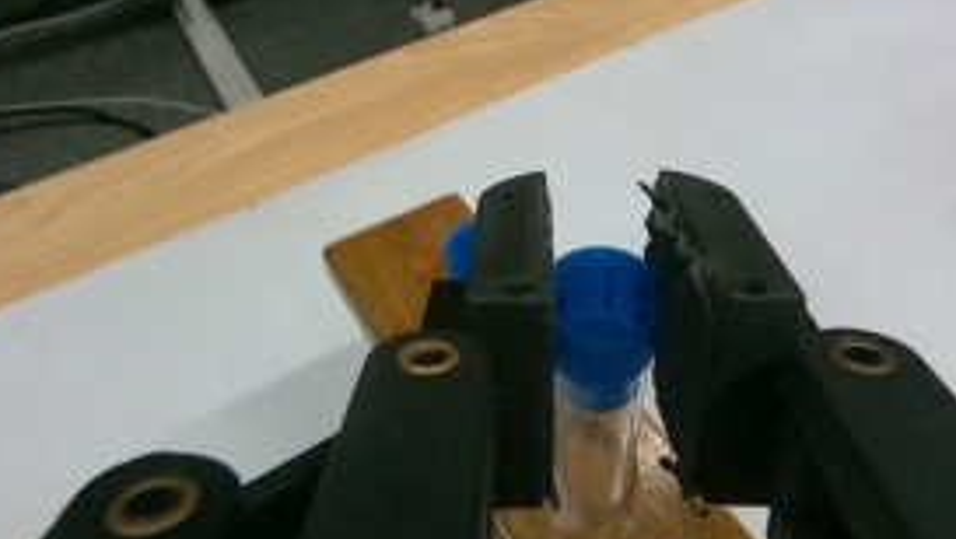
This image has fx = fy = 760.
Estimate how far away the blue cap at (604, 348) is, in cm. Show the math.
Real size ≈ 1.9 cm
Endpoints: (604, 250), (604, 407)
Apparent size = 407 − 250 = 157 px
Depth = focal length × real size / apparent size = 760 × 1.9 / 157 = 9.2 cm
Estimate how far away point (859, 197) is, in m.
0.30
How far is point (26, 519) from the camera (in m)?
0.22
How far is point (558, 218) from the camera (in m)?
0.30
